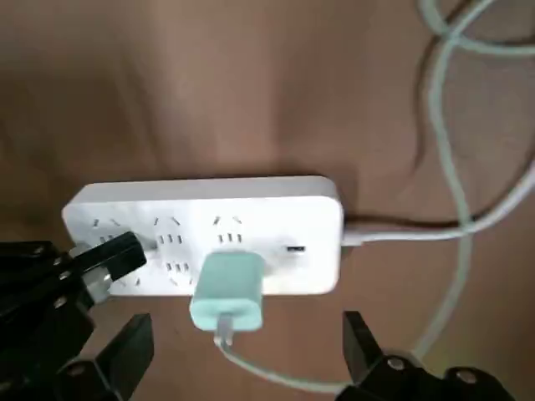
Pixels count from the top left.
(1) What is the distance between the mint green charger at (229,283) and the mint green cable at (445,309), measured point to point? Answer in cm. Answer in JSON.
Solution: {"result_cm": 21.2}
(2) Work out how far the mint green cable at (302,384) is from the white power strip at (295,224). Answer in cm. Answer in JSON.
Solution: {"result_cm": 24.7}
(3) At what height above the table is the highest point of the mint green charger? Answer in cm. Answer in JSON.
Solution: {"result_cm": 7.0}
